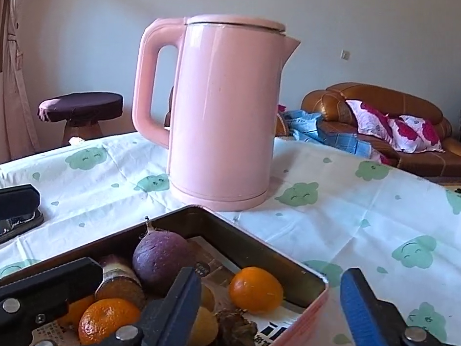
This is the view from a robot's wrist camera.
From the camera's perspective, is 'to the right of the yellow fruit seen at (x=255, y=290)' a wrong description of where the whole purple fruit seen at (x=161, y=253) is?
yes

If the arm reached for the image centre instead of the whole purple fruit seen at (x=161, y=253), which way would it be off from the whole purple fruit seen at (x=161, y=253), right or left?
right

